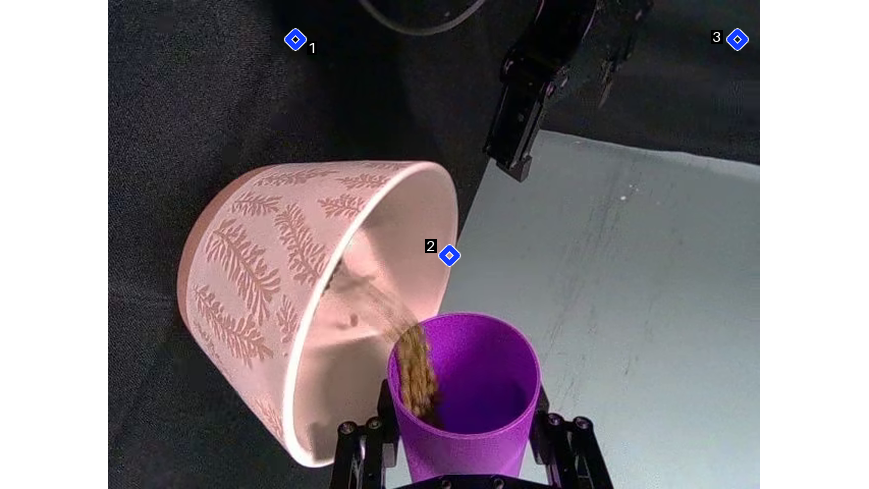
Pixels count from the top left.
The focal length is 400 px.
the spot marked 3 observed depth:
568 mm
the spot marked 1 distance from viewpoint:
177 mm
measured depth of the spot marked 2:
232 mm
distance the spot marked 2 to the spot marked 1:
132 mm
